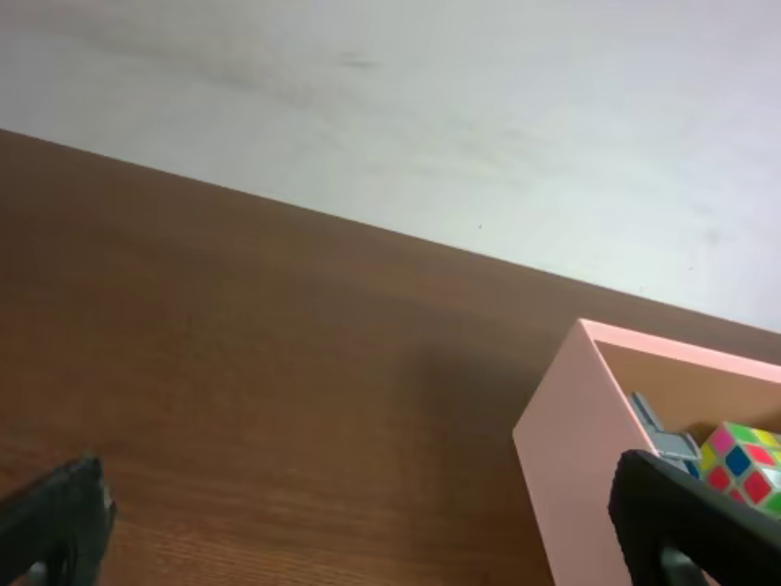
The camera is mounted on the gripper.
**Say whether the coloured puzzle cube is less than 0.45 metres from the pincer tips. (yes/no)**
Yes

